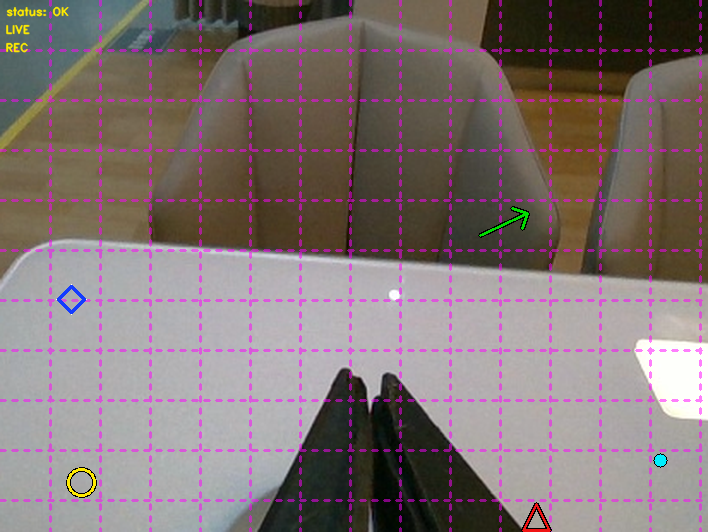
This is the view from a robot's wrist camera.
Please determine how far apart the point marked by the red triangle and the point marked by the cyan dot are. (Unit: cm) 12.0
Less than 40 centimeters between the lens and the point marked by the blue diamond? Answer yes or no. No
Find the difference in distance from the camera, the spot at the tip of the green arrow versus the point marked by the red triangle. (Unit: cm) 28.8
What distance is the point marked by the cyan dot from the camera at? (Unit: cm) 53.3
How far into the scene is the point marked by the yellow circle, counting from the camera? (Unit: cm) 47.5
